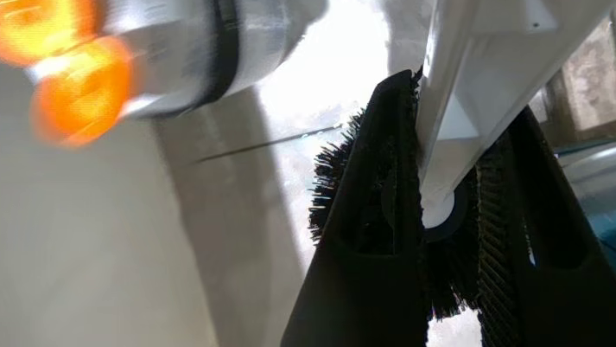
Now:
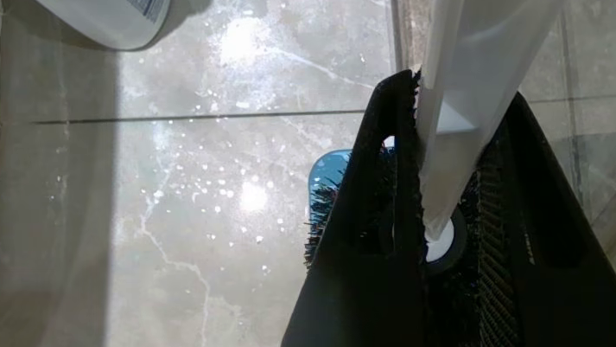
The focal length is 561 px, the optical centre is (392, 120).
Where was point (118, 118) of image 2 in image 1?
[271, 141]
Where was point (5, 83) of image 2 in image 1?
[159, 130]
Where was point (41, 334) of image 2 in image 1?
[262, 332]
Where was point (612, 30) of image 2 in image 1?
out of view
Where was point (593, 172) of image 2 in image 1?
out of view
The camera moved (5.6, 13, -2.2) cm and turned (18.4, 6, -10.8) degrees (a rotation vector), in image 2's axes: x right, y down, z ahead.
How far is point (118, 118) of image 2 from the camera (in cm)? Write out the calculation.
In image 1: (271, 141)
Lens distortion: small
Corrected for the turn = (271, 141) rotated by (-18.4, -6, 10.8) degrees = (178, 301)
Disparity in y = 301 - 118 = 183 px
Pixels from centre = 301 - 120 = 181 px
Depth = (focal length * move down - pixels from centre * move ahead) / disparity = (561 * 13 - 181 * (-2.2)) / 183 = (7293 - (-398.2)) / 183 = 7691.2 / 183 = 42.0 cm
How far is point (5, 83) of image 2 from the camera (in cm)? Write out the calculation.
In image 1: (159, 130)
Lens distortion: too large to triangulate
Depth by eye ~ 41.7 cm
